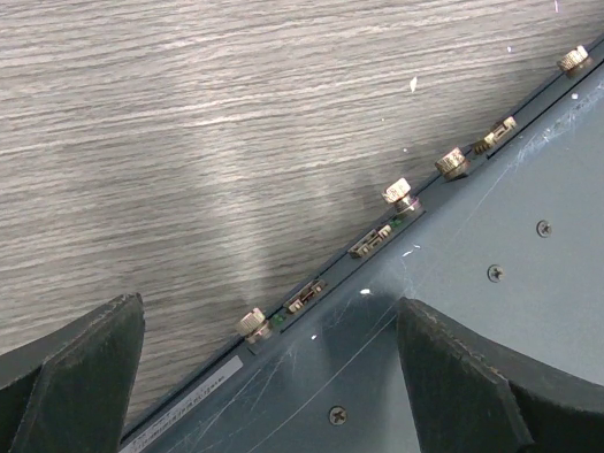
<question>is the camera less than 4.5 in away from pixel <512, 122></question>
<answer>no</answer>
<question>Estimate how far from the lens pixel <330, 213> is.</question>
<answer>about 197 mm</answer>
